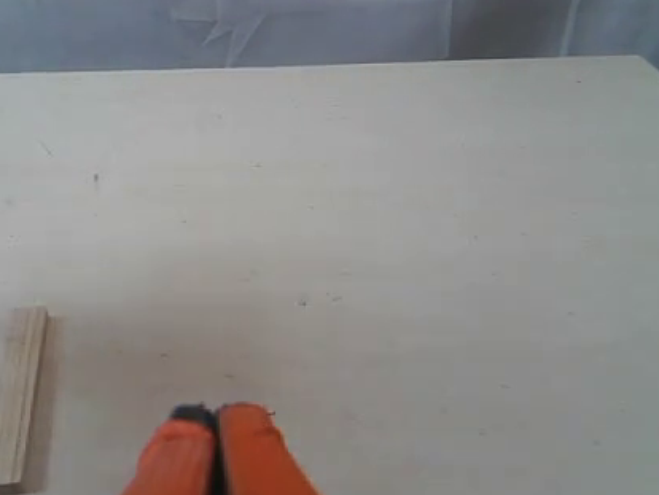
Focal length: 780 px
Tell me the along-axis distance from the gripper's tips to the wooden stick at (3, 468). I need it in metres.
0.171 m
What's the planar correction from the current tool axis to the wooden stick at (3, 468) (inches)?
3.4 in to the left, 4.8 in down
